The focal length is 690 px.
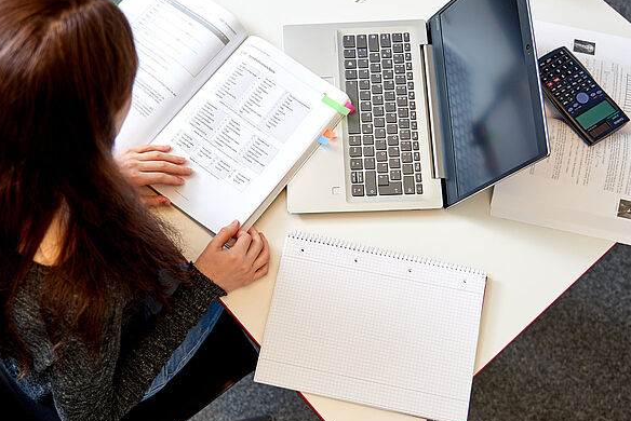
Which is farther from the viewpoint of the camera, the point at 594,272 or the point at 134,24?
the point at 594,272

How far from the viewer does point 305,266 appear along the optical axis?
93 cm

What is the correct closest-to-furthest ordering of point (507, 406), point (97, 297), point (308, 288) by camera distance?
point (97, 297) → point (308, 288) → point (507, 406)

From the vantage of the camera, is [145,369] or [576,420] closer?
[145,369]

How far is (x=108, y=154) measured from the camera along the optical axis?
0.69 meters

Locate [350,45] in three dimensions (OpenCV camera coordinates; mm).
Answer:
(52, -249, 1039)

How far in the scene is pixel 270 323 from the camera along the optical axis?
90 centimetres

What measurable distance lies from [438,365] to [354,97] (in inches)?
15.5

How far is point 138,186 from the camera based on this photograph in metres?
0.93

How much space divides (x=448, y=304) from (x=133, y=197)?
1.44 feet

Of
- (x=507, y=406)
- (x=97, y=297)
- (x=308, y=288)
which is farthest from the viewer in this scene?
(x=507, y=406)

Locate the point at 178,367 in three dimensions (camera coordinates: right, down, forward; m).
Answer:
(-0.21, 0.24, 1.04)

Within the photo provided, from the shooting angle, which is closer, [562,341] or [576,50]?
[576,50]

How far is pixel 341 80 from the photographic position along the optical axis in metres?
1.02

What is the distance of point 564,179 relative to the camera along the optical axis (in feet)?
3.20

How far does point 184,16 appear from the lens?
1029 millimetres

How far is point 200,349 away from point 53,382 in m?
0.28

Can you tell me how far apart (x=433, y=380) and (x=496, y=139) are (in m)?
0.31

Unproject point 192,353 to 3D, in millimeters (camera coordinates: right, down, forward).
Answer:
(-188, 218, 1054)

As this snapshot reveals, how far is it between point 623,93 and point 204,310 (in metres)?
0.67

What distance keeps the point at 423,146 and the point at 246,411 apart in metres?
0.78

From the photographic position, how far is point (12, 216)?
26.6 inches

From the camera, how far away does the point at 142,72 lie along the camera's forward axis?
100 centimetres
